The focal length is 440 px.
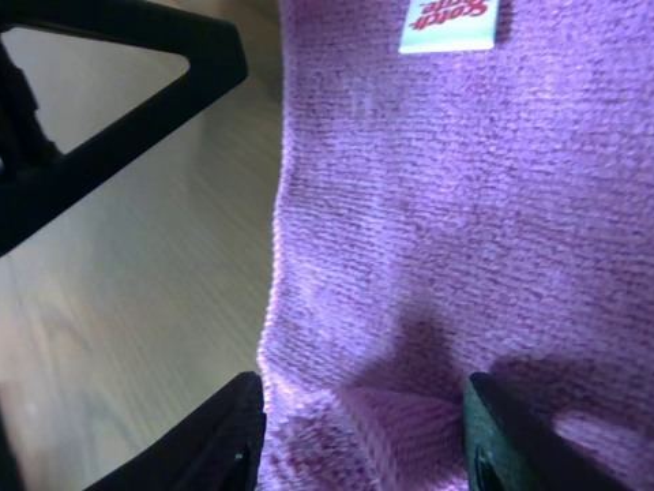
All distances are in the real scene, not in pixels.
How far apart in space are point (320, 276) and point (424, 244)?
35 millimetres

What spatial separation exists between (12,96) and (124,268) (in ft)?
0.439

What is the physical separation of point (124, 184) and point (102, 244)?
0.043 m

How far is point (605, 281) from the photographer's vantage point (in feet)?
0.249

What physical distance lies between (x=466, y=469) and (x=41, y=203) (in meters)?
0.112

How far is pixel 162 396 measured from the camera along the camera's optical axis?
206 millimetres

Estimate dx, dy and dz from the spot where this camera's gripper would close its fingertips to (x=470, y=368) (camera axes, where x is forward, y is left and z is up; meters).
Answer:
(-0.001, -0.024, 0.008)

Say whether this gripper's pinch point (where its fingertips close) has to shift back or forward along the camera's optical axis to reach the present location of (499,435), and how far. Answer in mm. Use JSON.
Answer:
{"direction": "back", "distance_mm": 25}

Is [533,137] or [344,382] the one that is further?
[344,382]

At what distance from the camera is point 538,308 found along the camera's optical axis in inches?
3.32

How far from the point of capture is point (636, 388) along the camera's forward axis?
0.240 ft

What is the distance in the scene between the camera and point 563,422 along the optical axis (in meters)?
0.081

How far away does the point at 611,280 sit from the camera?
0.247ft

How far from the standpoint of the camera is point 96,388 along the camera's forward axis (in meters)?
0.264

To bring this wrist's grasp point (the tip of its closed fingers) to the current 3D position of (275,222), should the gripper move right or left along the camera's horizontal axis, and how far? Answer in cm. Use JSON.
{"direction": "left", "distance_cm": 2.3}

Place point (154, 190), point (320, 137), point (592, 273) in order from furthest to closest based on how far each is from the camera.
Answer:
point (154, 190) > point (320, 137) > point (592, 273)

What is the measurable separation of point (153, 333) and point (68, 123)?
174 mm

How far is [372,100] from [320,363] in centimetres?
7.3

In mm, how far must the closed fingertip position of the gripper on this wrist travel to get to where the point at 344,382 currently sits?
26

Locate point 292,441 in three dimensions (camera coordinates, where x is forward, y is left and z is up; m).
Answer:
(0.102, 0.008, -0.045)

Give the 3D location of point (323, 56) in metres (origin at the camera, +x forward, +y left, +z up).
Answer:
(0.123, 0.001, 0.053)

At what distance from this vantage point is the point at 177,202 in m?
0.196

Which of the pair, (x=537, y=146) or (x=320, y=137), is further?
(x=320, y=137)

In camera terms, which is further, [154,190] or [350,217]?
[154,190]

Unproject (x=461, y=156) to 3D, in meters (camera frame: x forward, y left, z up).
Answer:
(0.096, -0.030, 0.020)

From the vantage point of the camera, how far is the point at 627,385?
74 millimetres

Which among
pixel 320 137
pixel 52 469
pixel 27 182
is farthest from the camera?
pixel 52 469
